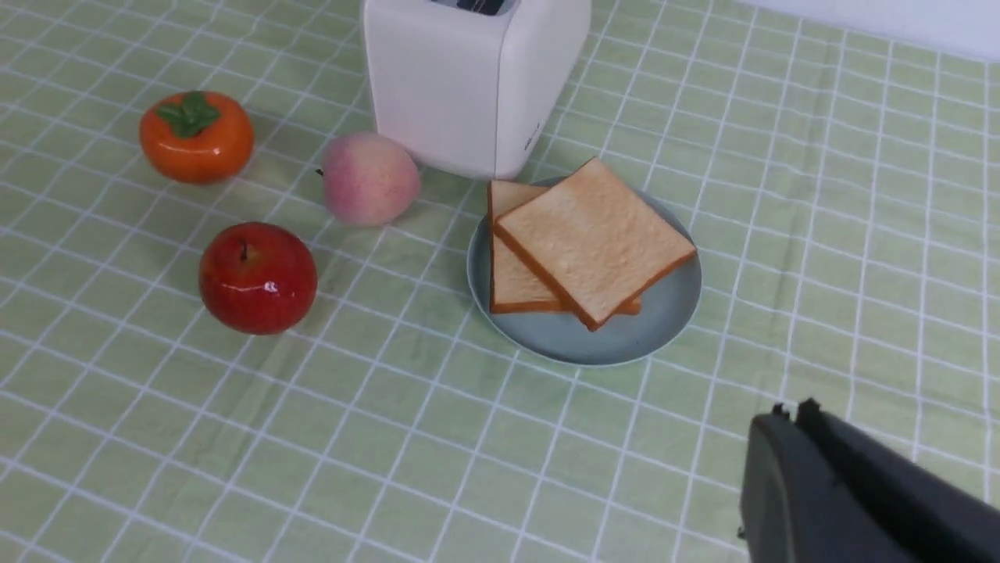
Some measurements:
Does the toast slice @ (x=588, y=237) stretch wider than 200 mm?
No.

